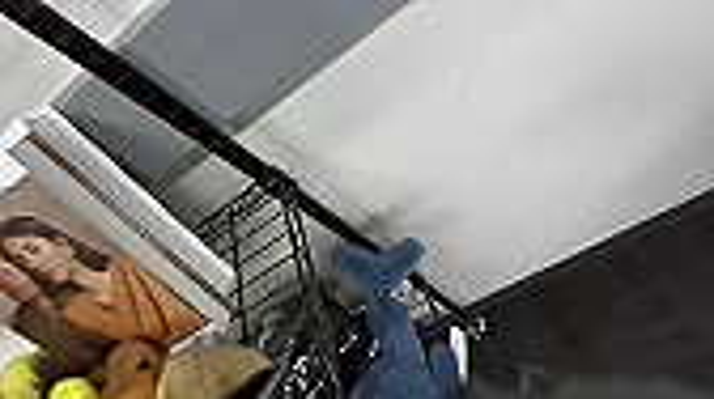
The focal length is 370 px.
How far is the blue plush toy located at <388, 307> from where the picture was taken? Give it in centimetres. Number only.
57.5

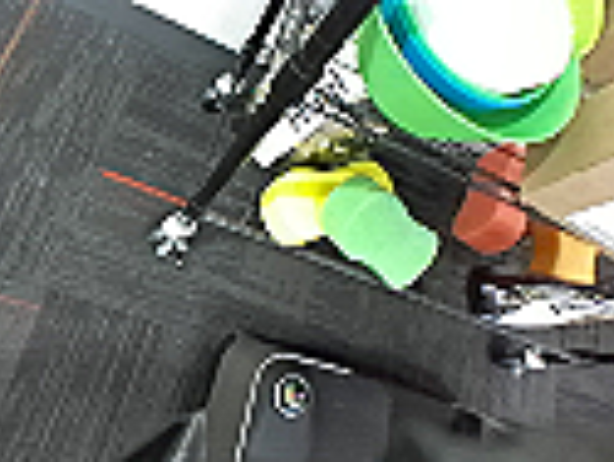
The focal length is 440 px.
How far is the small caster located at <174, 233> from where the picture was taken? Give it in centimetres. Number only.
77.1

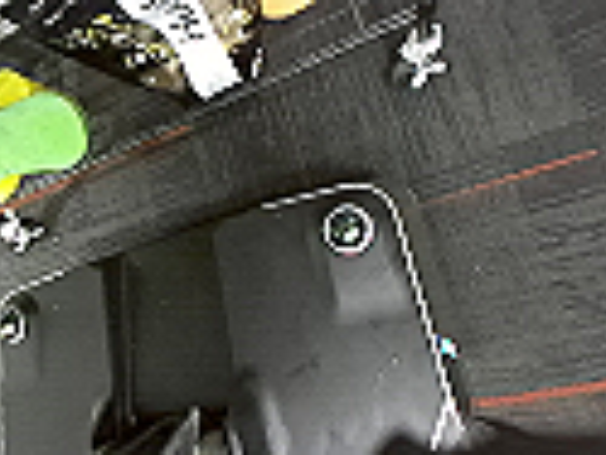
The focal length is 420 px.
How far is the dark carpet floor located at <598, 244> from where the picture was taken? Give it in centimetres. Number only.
58.9

